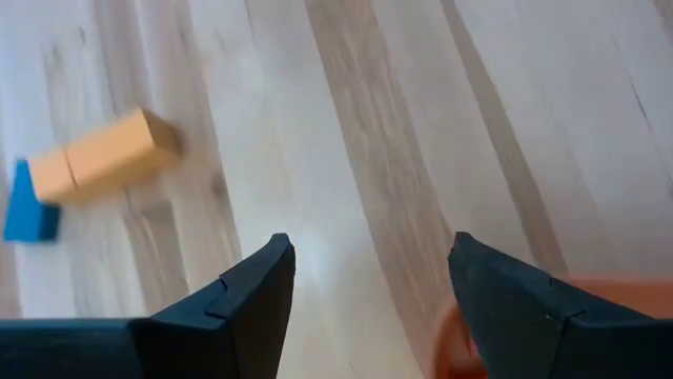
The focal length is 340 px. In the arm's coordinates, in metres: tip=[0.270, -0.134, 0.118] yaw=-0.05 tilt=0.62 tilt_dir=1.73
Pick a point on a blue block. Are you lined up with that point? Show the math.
Blue block: pixel (32, 222)
Spot straight below the gripper: (382, 266)
Error right in the picture ~ -0.247 m
Error up in the picture ~ 0.031 m
Picture right, in the arm's axes = (cos(yaw), sin(yaw)) = (cos(-0.05), sin(-0.05)) = (0.999, -0.050)
Picture up, in the arm's axes = (-sin(yaw), cos(yaw)) = (0.050, 0.999)
Move = error right * picture right + error up * picture up = -0.247 * (0.999, -0.050) + 0.031 * (0.050, 0.999) = (-0.245, 0.043) m
Target = tip + move = (0.270, -0.134) + (-0.245, 0.043) = (0.025, -0.091) m
Distance to move = sqrt((-0.245)**2 + 0.043**2) = 0.249 m
Lined up (within 0.02 m)? 0.249 >= 0.02, so no
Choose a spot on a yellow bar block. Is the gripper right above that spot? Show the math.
Yellow bar block: pixel (118, 154)
Spot straight below the gripper: (382, 266)
Error right in the picture ~ -0.165 m
Error up in the picture ~ 0.069 m
Picture right, in the arm's axes = (cos(yaw), sin(yaw)) = (cos(-0.05), sin(-0.05)) = (0.999, -0.050)
Picture up, in the arm's axes = (-sin(yaw), cos(yaw)) = (0.050, 0.999)
Move = error right * picture right + error up * picture up = -0.165 * (0.999, -0.050) + 0.069 * (0.050, 0.999) = (-0.161, 0.077) m
Target = tip + move = (0.270, -0.134) + (-0.161, 0.077) = (0.109, -0.057) m
Distance to move = sqrt((-0.161)**2 + 0.077**2) = 0.178 m
Lined up (within 0.02 m)? 0.178 >= 0.02, so no
